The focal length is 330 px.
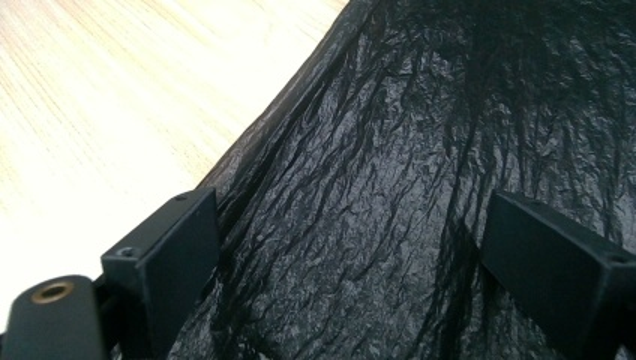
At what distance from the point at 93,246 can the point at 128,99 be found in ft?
0.20

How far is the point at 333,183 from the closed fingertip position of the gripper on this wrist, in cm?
0.7

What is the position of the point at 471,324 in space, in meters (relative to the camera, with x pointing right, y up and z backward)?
(0.046, -0.044, -0.097)

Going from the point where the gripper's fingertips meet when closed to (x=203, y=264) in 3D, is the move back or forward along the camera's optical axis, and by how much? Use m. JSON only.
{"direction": "back", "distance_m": 0.032}

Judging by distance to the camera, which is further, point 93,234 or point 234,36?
point 234,36

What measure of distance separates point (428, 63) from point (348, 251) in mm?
91

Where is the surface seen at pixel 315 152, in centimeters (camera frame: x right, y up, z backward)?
(-0.1, 1.0, -12.1)

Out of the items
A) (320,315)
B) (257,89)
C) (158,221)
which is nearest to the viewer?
(158,221)

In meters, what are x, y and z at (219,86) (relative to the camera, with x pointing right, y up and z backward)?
(-0.041, 0.039, -0.136)

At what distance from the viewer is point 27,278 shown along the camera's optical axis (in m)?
0.10

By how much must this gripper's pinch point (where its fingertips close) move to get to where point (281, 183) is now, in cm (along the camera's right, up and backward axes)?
(-2.2, 0.5, -0.3)

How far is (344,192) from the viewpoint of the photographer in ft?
0.37

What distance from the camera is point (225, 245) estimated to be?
10.7 cm

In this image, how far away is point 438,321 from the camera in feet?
0.32

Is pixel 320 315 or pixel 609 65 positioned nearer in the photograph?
pixel 320 315

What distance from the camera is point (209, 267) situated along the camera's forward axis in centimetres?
8.9

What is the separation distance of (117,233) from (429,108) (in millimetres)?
121

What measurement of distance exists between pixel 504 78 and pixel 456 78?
0.02m

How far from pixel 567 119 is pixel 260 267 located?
13.0cm

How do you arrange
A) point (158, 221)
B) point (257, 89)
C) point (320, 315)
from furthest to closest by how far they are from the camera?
point (257, 89) → point (320, 315) → point (158, 221)

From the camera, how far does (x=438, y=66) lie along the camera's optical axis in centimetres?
14.1

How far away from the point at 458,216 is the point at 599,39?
11.8 cm

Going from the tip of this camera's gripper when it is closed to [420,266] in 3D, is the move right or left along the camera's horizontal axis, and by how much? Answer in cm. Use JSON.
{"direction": "right", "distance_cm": 2.4}

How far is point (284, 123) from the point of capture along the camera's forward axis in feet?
0.41

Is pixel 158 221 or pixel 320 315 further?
pixel 320 315

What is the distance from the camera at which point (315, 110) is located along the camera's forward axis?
12.9cm

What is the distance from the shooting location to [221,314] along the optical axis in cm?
9.4
